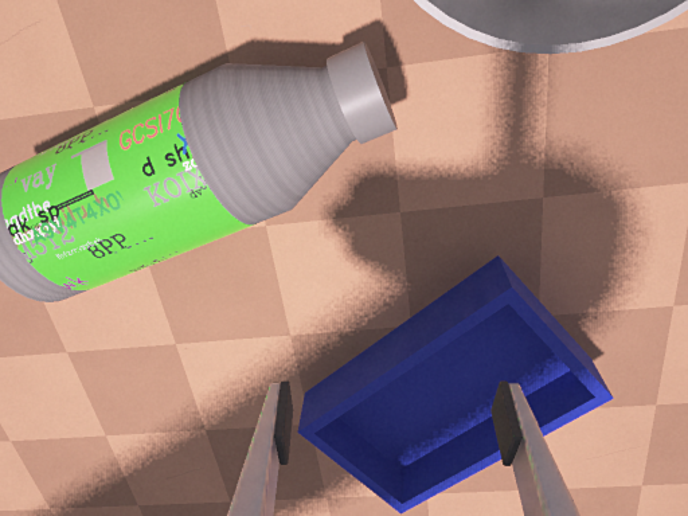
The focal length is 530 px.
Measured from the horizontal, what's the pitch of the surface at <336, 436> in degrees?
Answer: Approx. 90°.
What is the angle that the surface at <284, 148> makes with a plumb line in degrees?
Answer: Approx. 64°.
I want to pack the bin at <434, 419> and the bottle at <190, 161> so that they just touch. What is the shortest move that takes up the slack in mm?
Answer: Approx. 78 mm.
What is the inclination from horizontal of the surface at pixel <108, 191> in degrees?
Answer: Approx. 18°.
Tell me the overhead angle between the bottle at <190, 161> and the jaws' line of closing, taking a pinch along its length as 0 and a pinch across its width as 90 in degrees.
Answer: Approx. 23°.
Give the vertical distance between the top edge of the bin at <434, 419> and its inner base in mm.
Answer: Approx. 22 mm.
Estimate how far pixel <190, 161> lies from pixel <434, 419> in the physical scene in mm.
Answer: Approx. 181 mm.
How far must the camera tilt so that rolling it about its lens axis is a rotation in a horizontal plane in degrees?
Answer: Approx. 28°.
